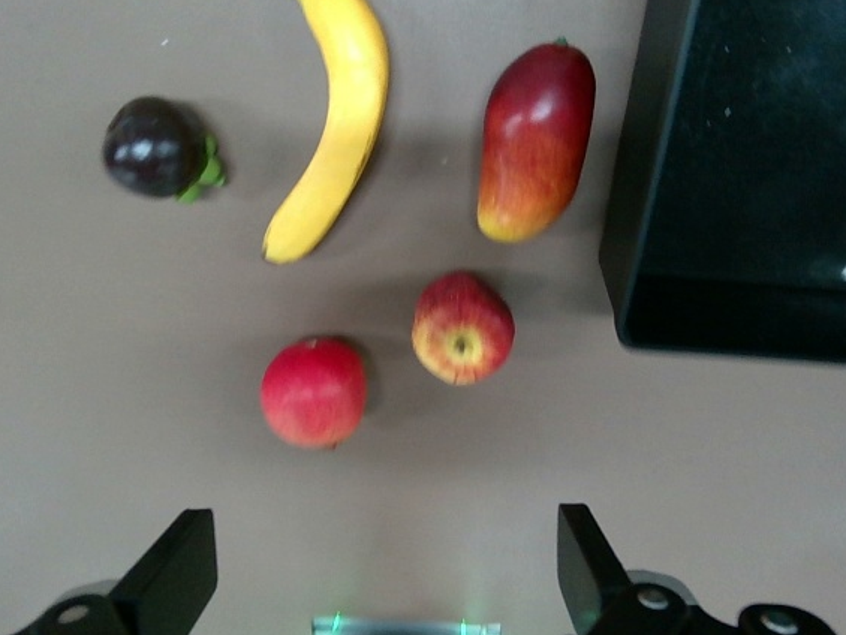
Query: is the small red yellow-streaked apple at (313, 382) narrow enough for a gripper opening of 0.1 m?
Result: Yes
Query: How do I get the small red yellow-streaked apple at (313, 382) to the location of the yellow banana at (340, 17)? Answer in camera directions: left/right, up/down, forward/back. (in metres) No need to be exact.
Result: 0.03 m to the right, 0.22 m up, 0.07 m back
